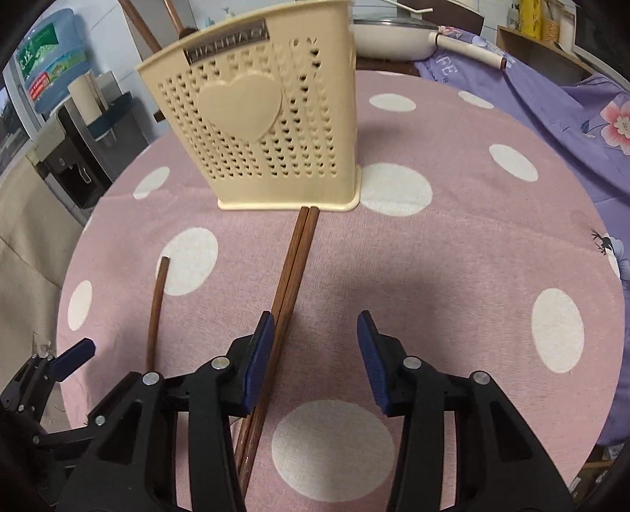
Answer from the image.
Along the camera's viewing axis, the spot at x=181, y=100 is 117 mm out.
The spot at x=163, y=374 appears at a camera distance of 139 mm.
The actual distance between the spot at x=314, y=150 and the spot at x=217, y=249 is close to 113 mm.
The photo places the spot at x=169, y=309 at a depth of 168 mm.
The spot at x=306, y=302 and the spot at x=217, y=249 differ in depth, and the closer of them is the spot at x=306, y=302.
